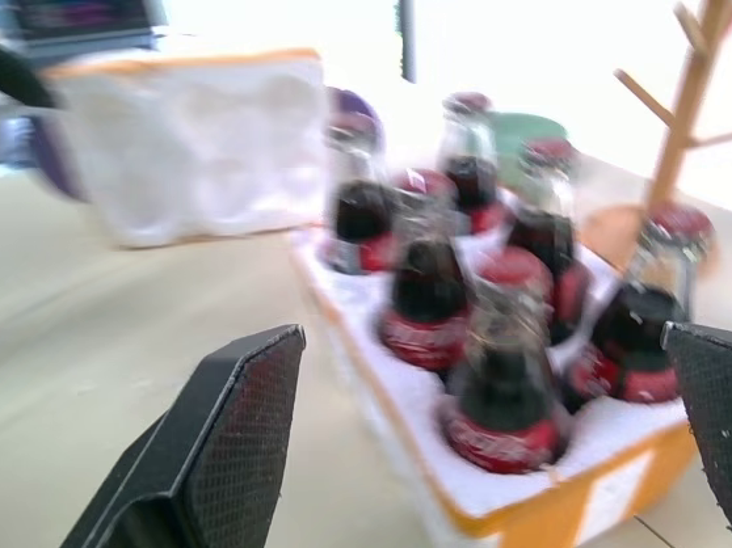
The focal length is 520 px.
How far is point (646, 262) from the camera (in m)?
0.231
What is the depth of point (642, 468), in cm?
25.2
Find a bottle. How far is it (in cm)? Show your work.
Position in the image: (365, 203)
Edge pixels: (362, 273), (363, 116)
Size in pixels = sqrt((363 - 362)^2 + (273 - 116)^2) = 157 px
Real size ≈ 9.8 cm
Distance = focal length * real size / size in pixels = 520 * 9.8 / 157 = 32.5 cm
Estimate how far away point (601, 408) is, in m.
0.255
